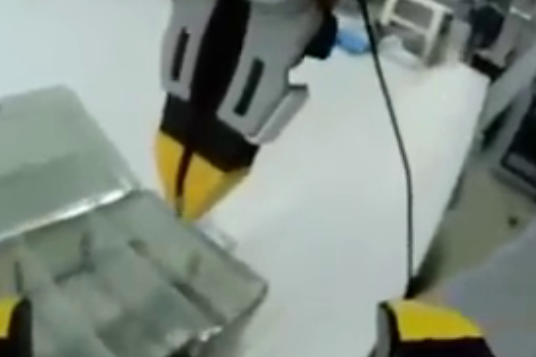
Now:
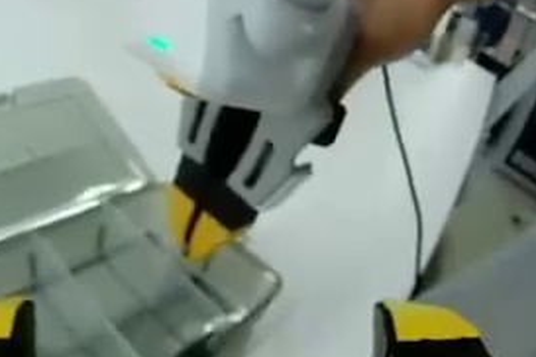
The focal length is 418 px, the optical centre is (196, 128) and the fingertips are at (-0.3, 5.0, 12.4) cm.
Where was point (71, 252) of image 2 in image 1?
[56, 261]
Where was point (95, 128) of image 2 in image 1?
[81, 137]
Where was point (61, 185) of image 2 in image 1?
[47, 194]
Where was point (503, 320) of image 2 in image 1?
[501, 322]
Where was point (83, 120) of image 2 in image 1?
[69, 129]
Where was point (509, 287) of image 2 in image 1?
[507, 289]
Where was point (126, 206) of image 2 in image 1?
[111, 214]
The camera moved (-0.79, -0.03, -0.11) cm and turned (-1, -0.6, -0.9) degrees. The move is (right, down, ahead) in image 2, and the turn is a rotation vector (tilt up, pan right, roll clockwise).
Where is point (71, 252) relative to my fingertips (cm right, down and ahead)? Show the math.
Match in image 1: (56, 261)
Lens distortion: too large to triangulate
Estimated depth ≈ 26.0 cm
Right of the camera ≈ -8.3 cm
Down from the camera ≈ 8.2 cm
Offset = (right, down, depth) - fingertips = (-8.3, 8.2, 26.0) - (-0.3, 5.0, 12.4) = (-8.0, 3.2, 13.6) cm
Would the fingertips close on that exact spot? no
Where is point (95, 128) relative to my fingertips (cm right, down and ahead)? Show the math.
Match in image 1: (81, 137)
Lens distortion: small
Corrected for the turn = (81, 137) rotated by (1, 0.6, 0.9) degrees = (86, 128)
Disparity in x = 86 - 95 = -9 px, too small to triangulate
Estimated depth ≈ 32.6 cm
Right of the camera ≈ -8.1 cm
Down from the camera ≈ 0.0 cm
Offset = (right, down, depth) - fingertips = (-8.1, 0.0, 32.6) - (-0.3, 5.0, 12.4) = (-7.8, -5.0, 20.2) cm
Would the fingertips close on that exact spot? no
